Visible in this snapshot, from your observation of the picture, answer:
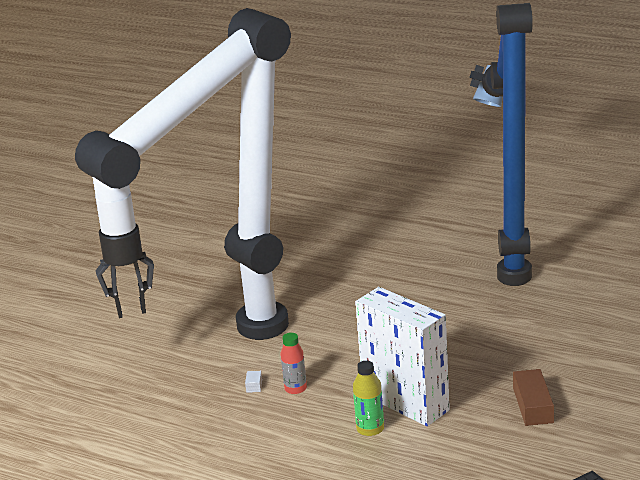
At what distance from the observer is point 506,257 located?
2.92 metres

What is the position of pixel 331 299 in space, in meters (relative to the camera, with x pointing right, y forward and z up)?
(0.025, 2.939, -0.130)

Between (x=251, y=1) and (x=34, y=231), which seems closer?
(x=34, y=231)

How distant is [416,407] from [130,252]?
61.0cm

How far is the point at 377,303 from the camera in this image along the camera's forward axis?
250.0 centimetres

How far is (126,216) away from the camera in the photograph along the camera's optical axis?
2496 millimetres

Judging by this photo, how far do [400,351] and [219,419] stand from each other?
38.5cm

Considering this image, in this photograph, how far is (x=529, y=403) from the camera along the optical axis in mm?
2483

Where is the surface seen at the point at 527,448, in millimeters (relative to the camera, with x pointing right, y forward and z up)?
(376, 2435, -378)

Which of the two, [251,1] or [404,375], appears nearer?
[404,375]

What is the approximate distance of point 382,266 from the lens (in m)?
3.05

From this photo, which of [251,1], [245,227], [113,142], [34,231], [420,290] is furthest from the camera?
[251,1]

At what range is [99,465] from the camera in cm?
249.2

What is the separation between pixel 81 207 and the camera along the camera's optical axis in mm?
3429

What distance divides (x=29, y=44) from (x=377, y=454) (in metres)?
2.56

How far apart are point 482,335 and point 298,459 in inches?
20.72

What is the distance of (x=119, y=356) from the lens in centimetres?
280.8
